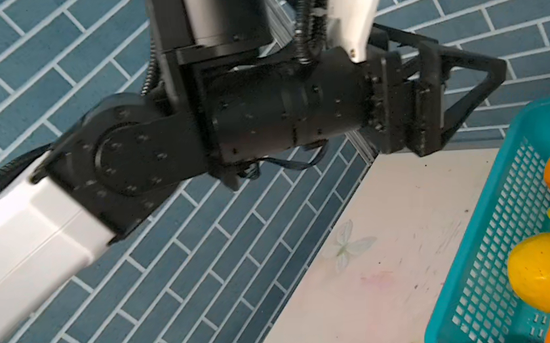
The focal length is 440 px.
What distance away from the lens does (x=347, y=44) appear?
28.2 centimetres

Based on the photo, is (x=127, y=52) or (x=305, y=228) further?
(x=305, y=228)

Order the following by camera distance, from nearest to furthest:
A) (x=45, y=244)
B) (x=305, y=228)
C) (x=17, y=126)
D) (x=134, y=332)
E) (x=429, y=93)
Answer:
(x=45, y=244)
(x=429, y=93)
(x=17, y=126)
(x=134, y=332)
(x=305, y=228)

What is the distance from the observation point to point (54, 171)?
240 mm

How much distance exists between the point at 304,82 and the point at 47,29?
532 mm

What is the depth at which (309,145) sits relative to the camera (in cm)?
29.3

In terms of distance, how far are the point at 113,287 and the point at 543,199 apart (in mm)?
621

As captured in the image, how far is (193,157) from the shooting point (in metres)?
0.25

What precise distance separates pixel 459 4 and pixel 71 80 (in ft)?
1.85

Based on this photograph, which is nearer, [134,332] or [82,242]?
[82,242]

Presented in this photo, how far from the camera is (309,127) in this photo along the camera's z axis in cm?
27.6

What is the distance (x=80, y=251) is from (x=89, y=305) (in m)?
0.50

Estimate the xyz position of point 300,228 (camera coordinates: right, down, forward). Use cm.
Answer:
(6.0, 11.0, 89.5)

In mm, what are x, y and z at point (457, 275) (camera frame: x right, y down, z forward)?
(194, 103, 441)

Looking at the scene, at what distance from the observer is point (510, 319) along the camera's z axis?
461 millimetres

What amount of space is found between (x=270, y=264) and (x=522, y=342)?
1.612 feet

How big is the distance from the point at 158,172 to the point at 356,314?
498 millimetres

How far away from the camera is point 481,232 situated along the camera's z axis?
0.47 m

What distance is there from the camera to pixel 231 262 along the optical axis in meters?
0.81

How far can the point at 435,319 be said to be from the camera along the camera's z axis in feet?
1.39

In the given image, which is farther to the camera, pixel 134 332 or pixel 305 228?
pixel 305 228

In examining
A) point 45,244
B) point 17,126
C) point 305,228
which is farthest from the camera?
point 305,228

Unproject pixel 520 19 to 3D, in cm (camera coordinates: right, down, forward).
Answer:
(32.8, -18.8, 54.8)
